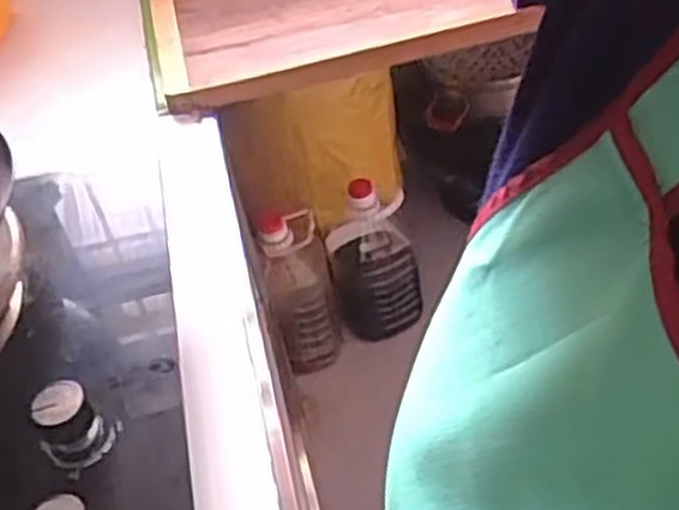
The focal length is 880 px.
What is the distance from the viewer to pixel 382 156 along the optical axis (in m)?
1.571

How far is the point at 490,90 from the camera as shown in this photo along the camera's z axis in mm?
1539

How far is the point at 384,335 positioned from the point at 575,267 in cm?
145.4

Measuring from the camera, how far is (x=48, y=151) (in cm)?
108.5

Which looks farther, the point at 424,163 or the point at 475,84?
the point at 424,163

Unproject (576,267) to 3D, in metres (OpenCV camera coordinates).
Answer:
(0.060, 0.003, 0.220)

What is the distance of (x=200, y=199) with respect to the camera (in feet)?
3.736

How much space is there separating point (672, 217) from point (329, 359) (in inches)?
57.90

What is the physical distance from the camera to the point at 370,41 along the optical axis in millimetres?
1095

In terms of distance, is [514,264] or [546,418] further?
[514,264]

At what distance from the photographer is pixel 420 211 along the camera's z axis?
172.1cm

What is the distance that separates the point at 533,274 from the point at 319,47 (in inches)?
35.55

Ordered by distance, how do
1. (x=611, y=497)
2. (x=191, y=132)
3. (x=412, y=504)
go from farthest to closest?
(x=191, y=132) → (x=412, y=504) → (x=611, y=497)

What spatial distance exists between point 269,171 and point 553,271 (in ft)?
4.181

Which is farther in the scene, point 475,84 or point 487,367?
point 475,84

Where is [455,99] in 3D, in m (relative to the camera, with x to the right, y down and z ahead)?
(0.206, -0.277, 1.550)

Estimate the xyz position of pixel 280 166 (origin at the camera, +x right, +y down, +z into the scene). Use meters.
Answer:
(-0.099, -0.150, 1.494)

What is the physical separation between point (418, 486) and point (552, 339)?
6.4 cm

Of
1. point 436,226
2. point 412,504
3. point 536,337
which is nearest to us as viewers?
point 536,337

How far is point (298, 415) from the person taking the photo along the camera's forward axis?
5.092ft

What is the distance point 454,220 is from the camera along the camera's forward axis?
1668mm

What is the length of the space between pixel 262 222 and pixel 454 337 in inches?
48.89

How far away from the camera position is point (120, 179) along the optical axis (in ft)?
3.566
